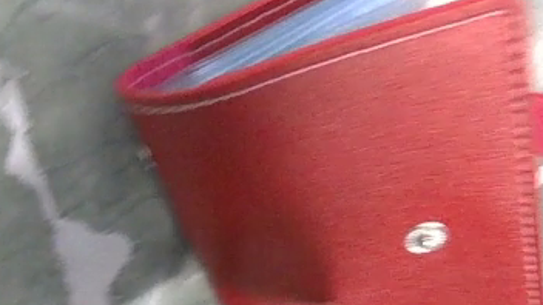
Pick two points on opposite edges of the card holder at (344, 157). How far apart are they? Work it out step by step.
Actual size: about 7.6 cm
Opposite edges: (206, 268), (531, 119)
Size in the image = sqrt((531 - 206)^2 + (268 - 119)^2) = 358 px
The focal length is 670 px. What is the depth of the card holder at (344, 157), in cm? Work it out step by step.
Depth = focal length * actual size / size in the image = 670 * 7.6 / 358 = 14.2 cm
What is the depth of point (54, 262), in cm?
14.1
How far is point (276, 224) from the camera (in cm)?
14.2
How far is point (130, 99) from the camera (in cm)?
12.9
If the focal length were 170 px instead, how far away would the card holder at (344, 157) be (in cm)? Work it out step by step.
Depth = focal length * actual size / size in the image = 170 * 7.6 / 358 = 3.6 cm
